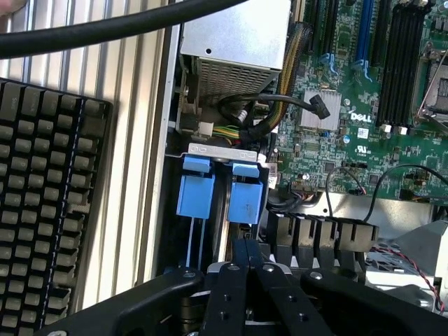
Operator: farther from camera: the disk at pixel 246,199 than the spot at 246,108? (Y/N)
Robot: N
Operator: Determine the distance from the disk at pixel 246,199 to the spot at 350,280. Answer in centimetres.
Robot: 8.9 cm
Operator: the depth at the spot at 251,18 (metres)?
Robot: 0.163 m
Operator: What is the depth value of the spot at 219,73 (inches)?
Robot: 7.3 in
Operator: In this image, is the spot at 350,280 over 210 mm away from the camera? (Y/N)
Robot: N
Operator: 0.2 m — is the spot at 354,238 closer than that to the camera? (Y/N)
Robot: N
